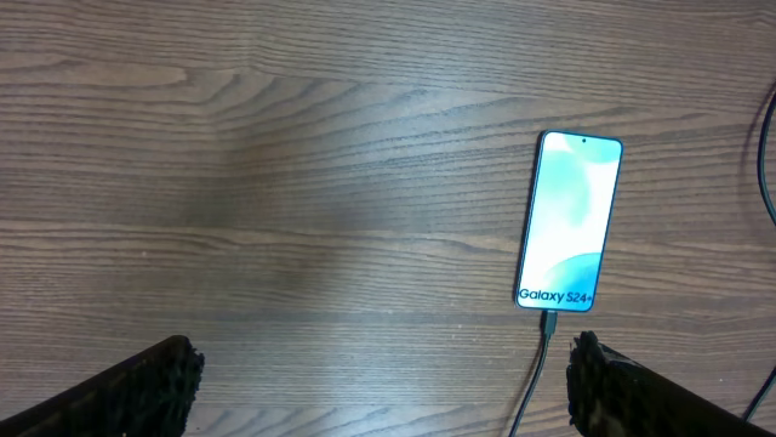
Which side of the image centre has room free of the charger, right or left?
left

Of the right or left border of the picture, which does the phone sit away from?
left

